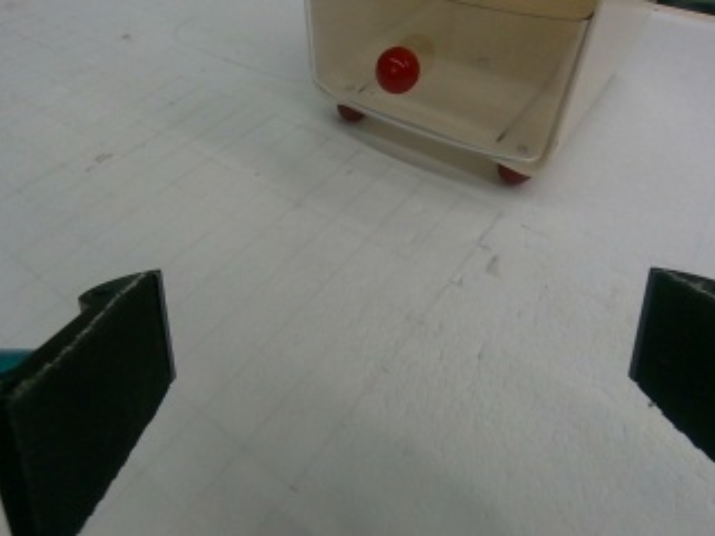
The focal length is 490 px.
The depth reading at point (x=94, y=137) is 0.256 m.
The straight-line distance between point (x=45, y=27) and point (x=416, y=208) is 0.327 m.
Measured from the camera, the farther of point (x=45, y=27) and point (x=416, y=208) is point (x=45, y=27).
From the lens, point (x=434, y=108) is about 0.210 m away.
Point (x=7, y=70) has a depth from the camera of 0.308 m.
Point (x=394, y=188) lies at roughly 0.226 m from the camera.
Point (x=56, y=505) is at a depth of 0.060 m.
